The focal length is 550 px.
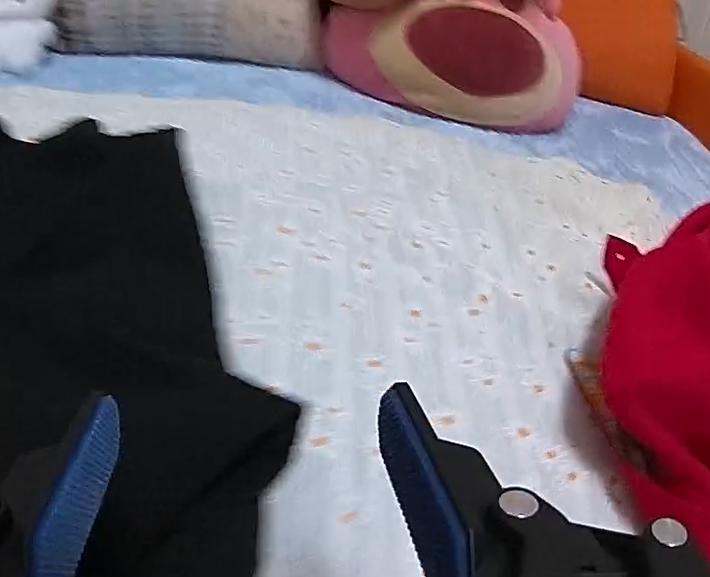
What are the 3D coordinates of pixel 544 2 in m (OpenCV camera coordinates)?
(0.275, -0.376, 0.634)

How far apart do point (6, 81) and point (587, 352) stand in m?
0.667

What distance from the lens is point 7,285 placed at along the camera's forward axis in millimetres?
249

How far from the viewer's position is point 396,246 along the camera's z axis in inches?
14.12

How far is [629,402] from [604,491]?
1.78 inches

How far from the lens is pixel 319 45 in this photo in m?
0.689

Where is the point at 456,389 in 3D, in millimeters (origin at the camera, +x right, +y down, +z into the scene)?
(53, 52, 274)

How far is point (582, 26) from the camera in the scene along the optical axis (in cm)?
73.6

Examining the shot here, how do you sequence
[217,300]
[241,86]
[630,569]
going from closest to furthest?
[630,569] → [217,300] → [241,86]

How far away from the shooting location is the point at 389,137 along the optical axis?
0.517 meters

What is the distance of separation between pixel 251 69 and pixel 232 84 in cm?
6.6

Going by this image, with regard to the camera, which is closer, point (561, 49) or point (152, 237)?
point (152, 237)

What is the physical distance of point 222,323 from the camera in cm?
28.0

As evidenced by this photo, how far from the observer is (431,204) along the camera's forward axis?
414 millimetres

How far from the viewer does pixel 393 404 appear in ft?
0.365

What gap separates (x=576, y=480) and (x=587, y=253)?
0.675ft

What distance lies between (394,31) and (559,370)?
18.72 inches

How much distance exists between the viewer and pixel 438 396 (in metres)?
0.268

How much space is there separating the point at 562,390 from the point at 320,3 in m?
0.603

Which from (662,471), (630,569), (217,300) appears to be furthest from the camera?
(217,300)

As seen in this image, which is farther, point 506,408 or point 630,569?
point 506,408

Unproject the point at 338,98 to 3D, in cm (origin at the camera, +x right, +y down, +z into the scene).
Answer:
(-1.6, -23.1, 63.6)

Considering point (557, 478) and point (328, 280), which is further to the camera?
point (328, 280)
